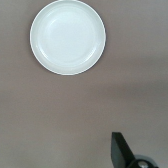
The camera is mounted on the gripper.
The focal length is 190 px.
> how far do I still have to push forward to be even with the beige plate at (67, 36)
37.6 centimeters in the pointing direction.
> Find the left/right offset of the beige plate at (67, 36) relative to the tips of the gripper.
Close to 1.2 centimeters right.
